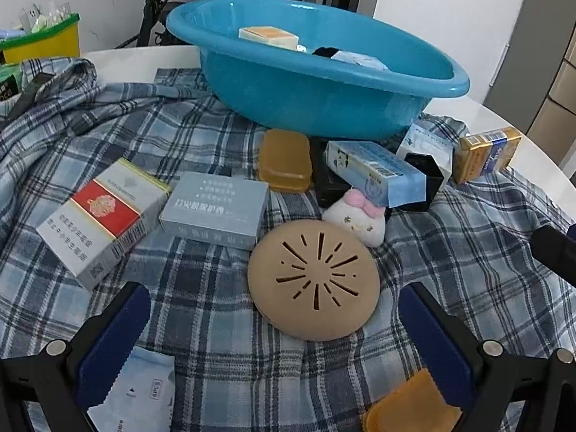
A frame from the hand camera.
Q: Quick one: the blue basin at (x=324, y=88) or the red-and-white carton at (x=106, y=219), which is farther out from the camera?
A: Farther: the blue basin
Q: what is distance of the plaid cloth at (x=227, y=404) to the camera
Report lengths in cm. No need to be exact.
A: Roughly 12 centimetres.
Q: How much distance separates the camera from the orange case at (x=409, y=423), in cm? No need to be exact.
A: About 12 centimetres.
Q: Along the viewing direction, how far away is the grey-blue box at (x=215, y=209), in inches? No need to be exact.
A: The grey-blue box at (x=215, y=209) sits about 7 inches away.
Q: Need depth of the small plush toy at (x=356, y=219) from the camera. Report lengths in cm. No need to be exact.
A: Roughly 20 centimetres.
